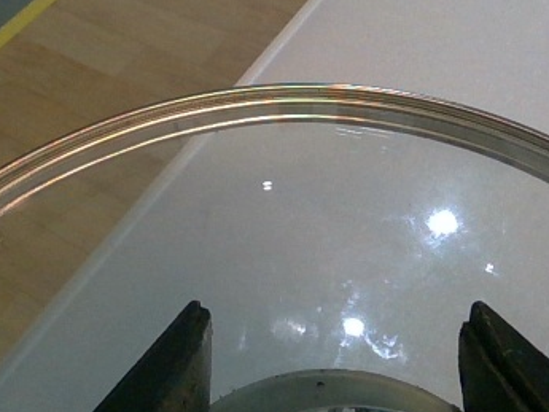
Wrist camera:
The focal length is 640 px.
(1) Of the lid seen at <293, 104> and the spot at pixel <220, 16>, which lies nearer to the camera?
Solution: the lid seen at <293, 104>
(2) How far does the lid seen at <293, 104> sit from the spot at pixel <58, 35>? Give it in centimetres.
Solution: 158.1 centimetres
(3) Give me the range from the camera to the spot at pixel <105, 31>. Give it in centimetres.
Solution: 159.2 centimetres
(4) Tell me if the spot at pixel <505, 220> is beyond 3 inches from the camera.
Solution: yes
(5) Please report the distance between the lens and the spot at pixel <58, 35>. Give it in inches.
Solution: 62.9 inches
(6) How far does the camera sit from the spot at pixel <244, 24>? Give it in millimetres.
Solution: 1566 millimetres
